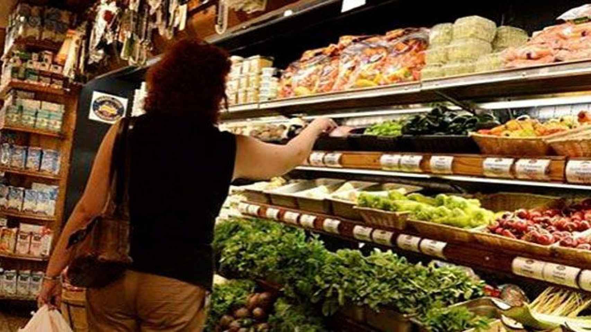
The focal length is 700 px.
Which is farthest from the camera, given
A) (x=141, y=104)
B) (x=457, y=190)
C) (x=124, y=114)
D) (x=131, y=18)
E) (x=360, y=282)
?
(x=124, y=114)

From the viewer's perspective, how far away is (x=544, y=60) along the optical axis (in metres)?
2.58

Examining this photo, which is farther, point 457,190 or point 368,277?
point 457,190

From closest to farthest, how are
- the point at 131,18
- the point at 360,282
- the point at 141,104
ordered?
the point at 360,282
the point at 131,18
the point at 141,104

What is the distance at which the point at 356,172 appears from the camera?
439cm

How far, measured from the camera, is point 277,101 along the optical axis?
4344mm

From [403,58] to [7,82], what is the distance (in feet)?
17.5

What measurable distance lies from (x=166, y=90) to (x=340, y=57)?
1.70m

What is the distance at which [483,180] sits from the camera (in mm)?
2811

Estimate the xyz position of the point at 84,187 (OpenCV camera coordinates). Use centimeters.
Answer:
(-221, 23, 731)

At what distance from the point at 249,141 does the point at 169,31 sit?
8.41 feet

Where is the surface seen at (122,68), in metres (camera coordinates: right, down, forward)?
(-1.59, -0.90, 6.42)

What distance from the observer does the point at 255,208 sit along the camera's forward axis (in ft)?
14.3

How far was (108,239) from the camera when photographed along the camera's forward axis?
239 centimetres

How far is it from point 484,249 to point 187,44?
4.36 feet

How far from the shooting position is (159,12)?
4.89 metres

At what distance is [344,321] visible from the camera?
3.13m

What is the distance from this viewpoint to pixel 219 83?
8.46ft

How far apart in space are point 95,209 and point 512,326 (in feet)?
5.11

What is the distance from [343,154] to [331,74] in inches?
27.0

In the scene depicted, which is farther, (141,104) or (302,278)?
(141,104)

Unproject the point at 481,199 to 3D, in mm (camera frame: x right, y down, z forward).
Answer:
(883, 157, 3303)

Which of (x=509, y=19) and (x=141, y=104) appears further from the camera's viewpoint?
(x=141, y=104)
